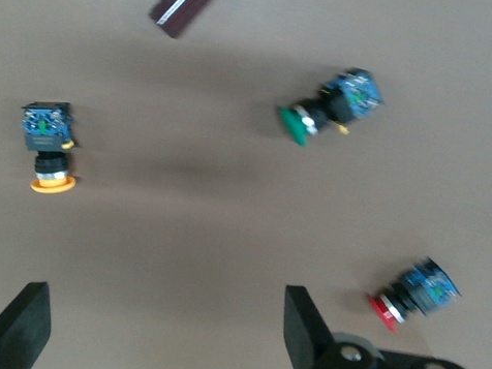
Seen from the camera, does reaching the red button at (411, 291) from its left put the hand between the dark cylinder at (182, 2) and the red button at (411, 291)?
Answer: yes
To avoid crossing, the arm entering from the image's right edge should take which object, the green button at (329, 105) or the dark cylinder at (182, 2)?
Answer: the green button
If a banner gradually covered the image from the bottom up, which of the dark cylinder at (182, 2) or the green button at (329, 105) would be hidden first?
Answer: the green button
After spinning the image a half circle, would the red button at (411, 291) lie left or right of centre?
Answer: left
